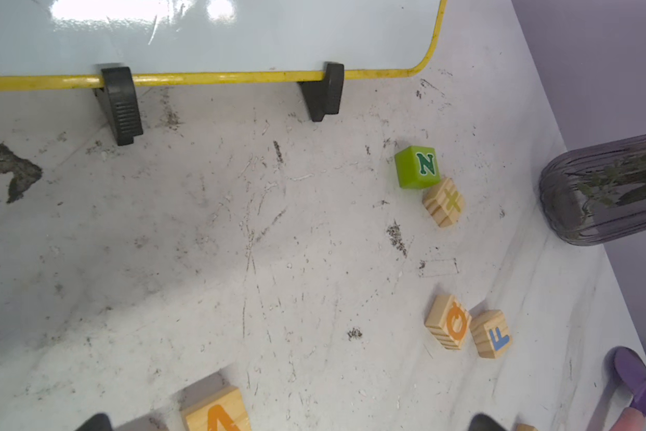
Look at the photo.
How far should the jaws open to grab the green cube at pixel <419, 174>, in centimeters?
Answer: 3.4
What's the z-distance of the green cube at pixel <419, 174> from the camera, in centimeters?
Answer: 28.6
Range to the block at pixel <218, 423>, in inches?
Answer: 7.1
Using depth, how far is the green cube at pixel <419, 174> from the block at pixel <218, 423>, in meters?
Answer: 0.223
